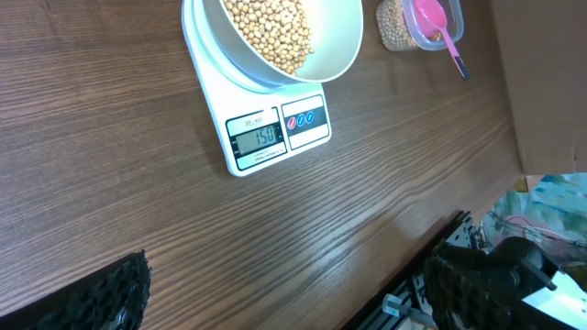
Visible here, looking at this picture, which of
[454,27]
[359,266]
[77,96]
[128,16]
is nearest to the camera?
[77,96]

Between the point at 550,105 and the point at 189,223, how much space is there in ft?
2.976

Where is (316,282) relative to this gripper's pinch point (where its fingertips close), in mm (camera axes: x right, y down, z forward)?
(30, 118, 289)

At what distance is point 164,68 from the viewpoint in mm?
287

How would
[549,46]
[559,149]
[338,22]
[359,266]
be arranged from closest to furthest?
1. [338,22]
2. [359,266]
3. [549,46]
4. [559,149]

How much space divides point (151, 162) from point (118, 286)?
0.714 ft

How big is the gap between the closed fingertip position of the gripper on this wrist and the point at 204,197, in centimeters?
22.8

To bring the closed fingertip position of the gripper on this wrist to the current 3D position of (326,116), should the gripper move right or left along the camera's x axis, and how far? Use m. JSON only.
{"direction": "right", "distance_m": 0.042}

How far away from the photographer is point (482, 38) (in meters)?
0.726

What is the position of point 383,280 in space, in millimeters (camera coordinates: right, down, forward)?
(140, 178, 462)

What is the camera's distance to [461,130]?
637 millimetres

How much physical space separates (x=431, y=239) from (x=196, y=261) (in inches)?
17.03

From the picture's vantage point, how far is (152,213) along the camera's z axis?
0.275 meters

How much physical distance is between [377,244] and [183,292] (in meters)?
0.290

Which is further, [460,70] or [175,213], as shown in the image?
[460,70]

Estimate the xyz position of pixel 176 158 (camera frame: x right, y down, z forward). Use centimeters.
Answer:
(-11.5, -0.8, 29.0)

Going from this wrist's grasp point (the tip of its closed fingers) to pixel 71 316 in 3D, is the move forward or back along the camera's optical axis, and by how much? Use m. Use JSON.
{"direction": "back", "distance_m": 0.031}

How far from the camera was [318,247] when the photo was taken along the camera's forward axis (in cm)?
38.8

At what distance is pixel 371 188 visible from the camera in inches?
17.99

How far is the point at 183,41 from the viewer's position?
11.79 inches

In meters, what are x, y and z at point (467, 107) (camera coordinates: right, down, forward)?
(0.386, -0.130, 0.659)

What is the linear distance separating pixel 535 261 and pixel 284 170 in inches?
14.26

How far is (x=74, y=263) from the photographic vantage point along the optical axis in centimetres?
23.9

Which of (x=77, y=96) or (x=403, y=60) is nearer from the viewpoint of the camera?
(x=77, y=96)

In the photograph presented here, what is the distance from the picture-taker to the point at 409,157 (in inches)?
20.42

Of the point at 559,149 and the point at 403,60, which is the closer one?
the point at 403,60

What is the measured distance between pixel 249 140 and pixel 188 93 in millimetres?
77
